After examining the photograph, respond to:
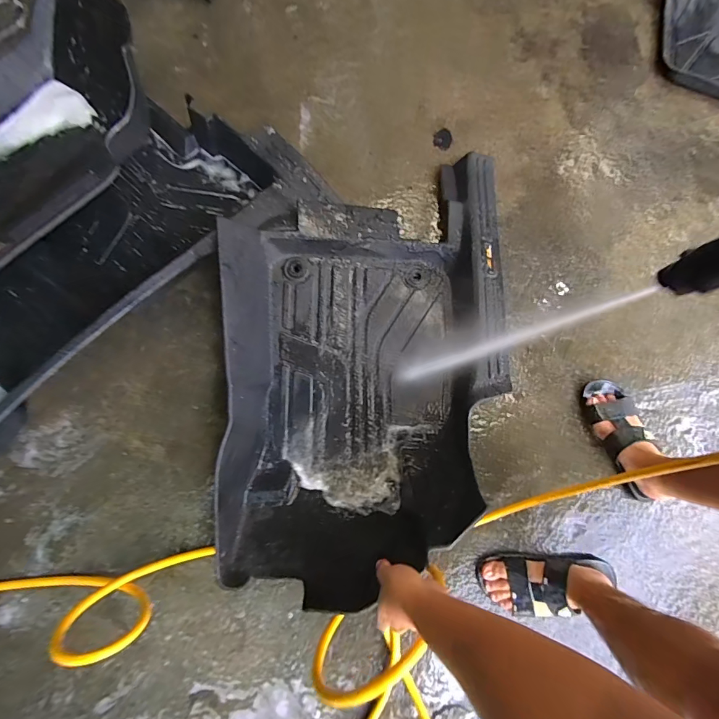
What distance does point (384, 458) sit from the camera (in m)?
0.895

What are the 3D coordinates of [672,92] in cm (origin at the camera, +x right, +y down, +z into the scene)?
(93.2, -79.5, 117.4)

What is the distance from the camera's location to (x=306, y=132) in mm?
1111

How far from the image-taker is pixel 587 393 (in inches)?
36.00

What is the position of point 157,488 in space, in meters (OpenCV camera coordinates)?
(-0.458, 0.293, 0.897)

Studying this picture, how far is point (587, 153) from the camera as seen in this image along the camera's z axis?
1090 millimetres

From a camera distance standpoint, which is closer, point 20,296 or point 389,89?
point 20,296

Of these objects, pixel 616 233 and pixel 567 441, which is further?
pixel 616 233

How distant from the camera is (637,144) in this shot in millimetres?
1116

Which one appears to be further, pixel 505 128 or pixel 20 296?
pixel 505 128

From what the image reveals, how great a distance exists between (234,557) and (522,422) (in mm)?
687

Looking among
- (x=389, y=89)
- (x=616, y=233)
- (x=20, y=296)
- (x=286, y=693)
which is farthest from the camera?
(x=389, y=89)

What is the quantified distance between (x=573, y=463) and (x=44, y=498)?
1203 mm

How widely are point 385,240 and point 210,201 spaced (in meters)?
0.498

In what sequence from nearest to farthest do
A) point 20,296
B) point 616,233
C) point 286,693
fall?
point 286,693 < point 20,296 < point 616,233

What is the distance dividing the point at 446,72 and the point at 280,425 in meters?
1.111

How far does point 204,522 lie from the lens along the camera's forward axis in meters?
0.880

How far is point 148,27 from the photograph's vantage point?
1.348 metres

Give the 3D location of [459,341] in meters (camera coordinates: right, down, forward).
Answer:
(0.243, -0.043, 0.955)

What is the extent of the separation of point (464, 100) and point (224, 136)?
69.1 cm

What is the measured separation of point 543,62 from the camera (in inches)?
46.72

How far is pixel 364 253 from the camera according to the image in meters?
0.965

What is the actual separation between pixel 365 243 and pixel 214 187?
0.471m
